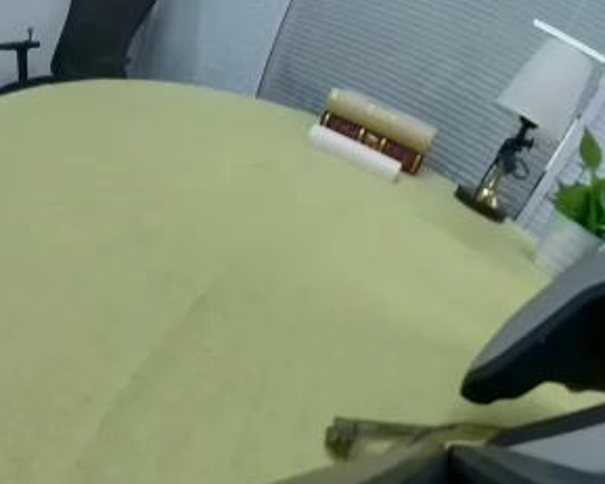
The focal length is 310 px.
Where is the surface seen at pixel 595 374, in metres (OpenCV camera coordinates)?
(0.139, 0.065, 0.100)

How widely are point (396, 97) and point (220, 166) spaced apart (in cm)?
78.1

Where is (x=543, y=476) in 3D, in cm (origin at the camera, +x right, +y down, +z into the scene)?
(5.5, 6.0, 4.9)

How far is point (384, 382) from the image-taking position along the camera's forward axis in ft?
0.530

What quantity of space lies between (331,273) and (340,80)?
100.3 centimetres

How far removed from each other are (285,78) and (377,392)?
1.263 m

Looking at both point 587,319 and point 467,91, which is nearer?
point 587,319

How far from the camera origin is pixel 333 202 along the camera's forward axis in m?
0.365

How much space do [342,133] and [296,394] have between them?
0.591 m

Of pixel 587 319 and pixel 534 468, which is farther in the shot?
pixel 587 319

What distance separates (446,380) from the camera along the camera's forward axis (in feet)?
0.554

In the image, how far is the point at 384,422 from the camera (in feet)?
0.425

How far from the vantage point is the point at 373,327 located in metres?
0.199

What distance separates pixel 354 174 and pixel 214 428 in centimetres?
41.9

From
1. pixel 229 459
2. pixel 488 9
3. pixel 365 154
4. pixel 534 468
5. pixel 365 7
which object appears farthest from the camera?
pixel 365 7

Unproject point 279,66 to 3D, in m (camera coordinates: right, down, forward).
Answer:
(-0.122, -0.664, 1.213)

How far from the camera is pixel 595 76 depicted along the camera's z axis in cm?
55.9

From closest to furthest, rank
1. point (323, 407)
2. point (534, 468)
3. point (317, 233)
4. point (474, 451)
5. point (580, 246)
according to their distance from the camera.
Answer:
point (534, 468) → point (474, 451) → point (323, 407) → point (317, 233) → point (580, 246)

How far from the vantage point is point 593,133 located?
0.589m

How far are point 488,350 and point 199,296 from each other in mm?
160

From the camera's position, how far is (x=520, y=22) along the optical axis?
66.1cm

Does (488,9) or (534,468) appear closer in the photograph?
(534,468)

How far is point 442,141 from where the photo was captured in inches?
34.56
